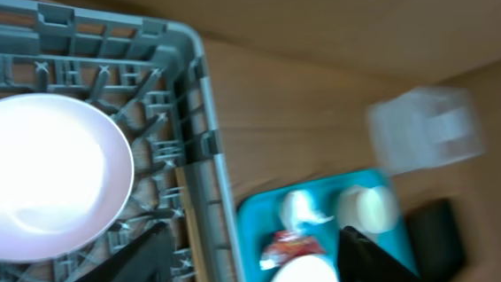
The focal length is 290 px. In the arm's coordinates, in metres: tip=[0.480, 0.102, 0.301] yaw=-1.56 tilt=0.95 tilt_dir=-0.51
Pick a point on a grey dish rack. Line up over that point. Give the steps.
Grey dish rack: at (122, 61)
Spot straight below the gripper: (105, 232)
Gap right in the image ≈ -0.016 m (as if seen from straight overhead; perspective puts the point's pixel right of the landing spot)
Gap up in the image ≈ 0.210 m
Image right, in the arm's axes = (cos(yaw), sin(yaw)) = (cos(-1.56), sin(-1.56)) = (0.011, -1.000)
Image up, in the arm's axes = (-sin(yaw), cos(yaw)) = (1.000, 0.011)
Move = gap right · image right + gap up · image up = -0.016 · (0.011, -1.000) + 0.210 · (1.000, 0.011) = (0.210, 0.018) m
Target = tip + move = (0.480, 0.102) + (0.210, 0.018) = (0.690, 0.120) m
Length of the move = √(0.210² + 0.018²) = 0.211 m
Lined up to begin with (within 0.02 m)? 0.211 ≥ 0.02, so no
